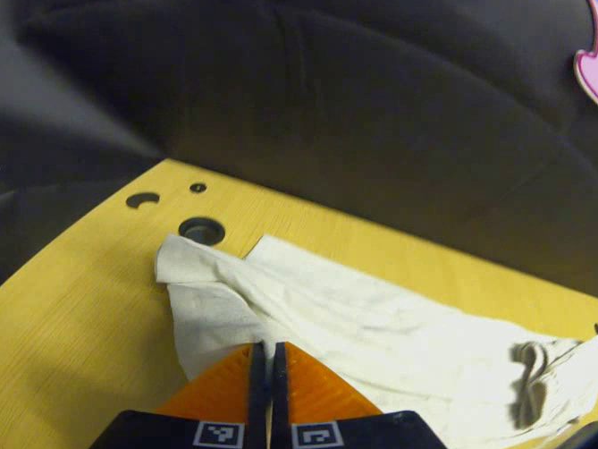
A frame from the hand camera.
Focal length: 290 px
If I'm looking through this camera, how far away is pixel <175, 300>, in inches? A rough figure will do.
=> Looks like 7 in.
If I'm looking through this camera, how far away is pixel <329, 295>, in inches? A rough figure will do.
=> Looks like 9 in.
If I'm looking through this camera, how far away is pixel <236, 59>, in inches? A rough figure will do.
=> Looks like 9 in.
If I'm looking through this camera, how far away is pixel <268, 46>, in inches? A rough figure will do.
=> Looks like 9 in.
If I'm looking through this camera, how far away is pixel <70, 118>, in inches? A rough figure will do.
=> Looks like 11 in.
If I'm looking through this camera, how far away is pixel <71, 227>, in inches? A rough figure will do.
=> Looks like 9 in.
How far from the camera would you say pixel <267, 351> is, in inches? A rough figure will do.
=> Roughly 5 in.
what's the real distance pixel <329, 295> to pixel <71, 227>
In inches, please. A rough figure will do.
=> Looks like 11 in.
